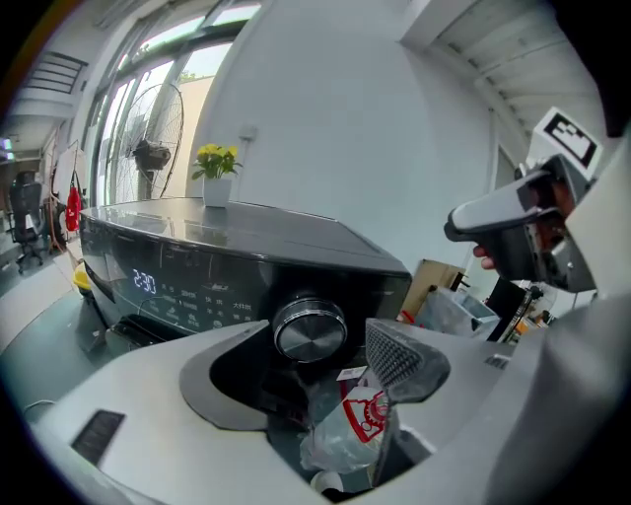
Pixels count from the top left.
Along the viewing direction, how far away is point (378,344)? Report lengths in centimetres.
Answer: 7.7 cm
Depth to point (393,154), please. Report lengths in centimetres.
Answer: 75.6 cm
Tell me by how much point (394,243) is farther from the camera than point (389,294). Report lengths in centimetres.
Answer: 80.1 cm
Point (393,176) is how far from the camera? Report lengths in centimetres.
Answer: 80.0 cm
Need depth of point (454,290) from the camera. Report lengths in centimetres.
Answer: 104.7 cm
From where this photo was taken, how far away is point (301,290)? Report lengths in centimetres.
Answer: 12.0 cm
